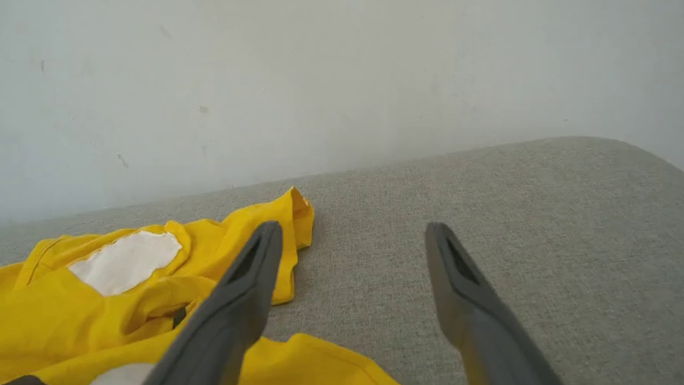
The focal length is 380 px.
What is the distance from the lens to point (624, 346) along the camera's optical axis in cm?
16.9

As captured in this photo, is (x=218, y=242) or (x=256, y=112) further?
(x=256, y=112)

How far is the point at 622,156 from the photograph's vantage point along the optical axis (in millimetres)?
314

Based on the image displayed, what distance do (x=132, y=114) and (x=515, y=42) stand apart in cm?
43.0

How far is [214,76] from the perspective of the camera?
0.407 metres

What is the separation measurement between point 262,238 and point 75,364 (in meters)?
0.149

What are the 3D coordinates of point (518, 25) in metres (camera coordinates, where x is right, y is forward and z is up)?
(0.182, 0.377, 0.173)

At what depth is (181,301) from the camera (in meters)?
0.213

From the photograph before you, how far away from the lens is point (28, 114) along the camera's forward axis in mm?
430

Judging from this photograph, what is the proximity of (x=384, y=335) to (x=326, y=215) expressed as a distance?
0.385 feet

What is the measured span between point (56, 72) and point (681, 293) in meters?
0.562

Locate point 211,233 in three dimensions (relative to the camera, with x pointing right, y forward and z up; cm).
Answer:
(-9.0, 26.4, -2.8)

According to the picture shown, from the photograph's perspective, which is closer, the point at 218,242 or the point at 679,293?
the point at 679,293

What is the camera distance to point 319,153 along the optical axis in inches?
18.31

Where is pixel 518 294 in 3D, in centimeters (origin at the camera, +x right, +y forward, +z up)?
(9.5, 20.1, -5.5)

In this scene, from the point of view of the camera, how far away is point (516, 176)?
0.988 ft

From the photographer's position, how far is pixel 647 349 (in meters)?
0.167

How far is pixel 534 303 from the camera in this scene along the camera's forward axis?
19.5 cm

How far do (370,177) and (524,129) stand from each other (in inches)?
9.21

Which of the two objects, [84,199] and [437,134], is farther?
[84,199]

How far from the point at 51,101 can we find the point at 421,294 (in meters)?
0.455

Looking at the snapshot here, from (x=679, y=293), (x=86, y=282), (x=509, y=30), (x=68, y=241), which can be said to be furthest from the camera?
(x=509, y=30)

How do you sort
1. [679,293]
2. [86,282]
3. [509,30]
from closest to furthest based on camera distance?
1. [679,293]
2. [86,282]
3. [509,30]
